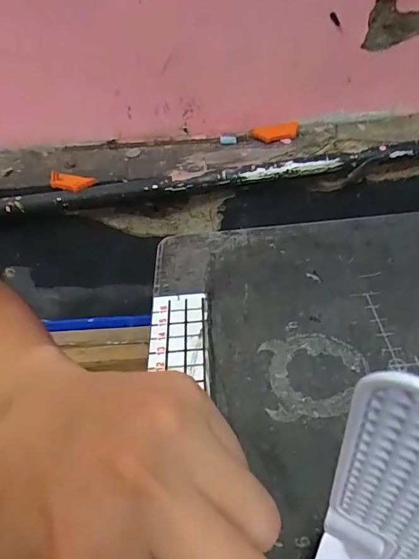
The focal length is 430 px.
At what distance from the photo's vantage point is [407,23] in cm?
57.8

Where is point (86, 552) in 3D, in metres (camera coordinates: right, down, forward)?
(-0.031, 0.069, 0.110)

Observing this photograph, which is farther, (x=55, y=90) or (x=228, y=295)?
(x=55, y=90)

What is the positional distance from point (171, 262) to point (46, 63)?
47.8cm

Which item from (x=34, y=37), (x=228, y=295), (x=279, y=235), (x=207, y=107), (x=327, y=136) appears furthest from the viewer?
(x=207, y=107)

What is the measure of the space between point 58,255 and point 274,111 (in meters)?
0.491

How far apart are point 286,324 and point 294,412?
5.2 cm

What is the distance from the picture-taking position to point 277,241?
0.951 feet

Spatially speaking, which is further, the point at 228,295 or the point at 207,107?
the point at 207,107

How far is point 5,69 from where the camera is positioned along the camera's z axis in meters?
0.678

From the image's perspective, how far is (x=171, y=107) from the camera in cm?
67.5

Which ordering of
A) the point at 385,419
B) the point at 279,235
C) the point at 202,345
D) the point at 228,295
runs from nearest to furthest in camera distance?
the point at 385,419 < the point at 202,345 < the point at 228,295 < the point at 279,235

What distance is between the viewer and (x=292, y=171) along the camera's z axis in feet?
1.908

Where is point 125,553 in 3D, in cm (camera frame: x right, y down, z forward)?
(-2.1, 6.9, 10.9)

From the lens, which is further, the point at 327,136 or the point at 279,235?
the point at 327,136

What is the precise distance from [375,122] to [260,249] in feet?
1.592

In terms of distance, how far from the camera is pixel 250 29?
1.984ft

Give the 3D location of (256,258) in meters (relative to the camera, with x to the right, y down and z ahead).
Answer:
(0.031, -0.013, 0.281)

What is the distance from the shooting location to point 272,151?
632mm

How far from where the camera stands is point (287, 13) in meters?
0.605

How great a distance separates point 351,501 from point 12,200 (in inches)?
24.21

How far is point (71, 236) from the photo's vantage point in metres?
0.671

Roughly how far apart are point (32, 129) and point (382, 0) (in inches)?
24.72
